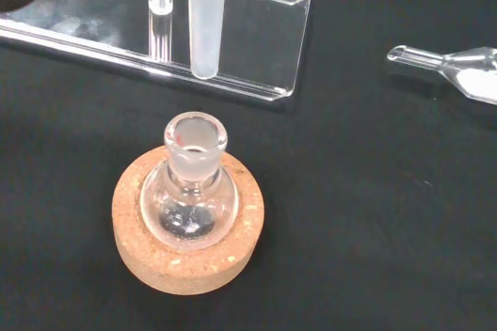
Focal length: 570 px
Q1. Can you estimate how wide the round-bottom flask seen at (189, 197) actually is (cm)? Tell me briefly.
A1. About 4.5 centimetres, judging by the image.

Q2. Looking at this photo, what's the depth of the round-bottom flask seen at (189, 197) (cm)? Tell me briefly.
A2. Estimated at 27.3 centimetres.

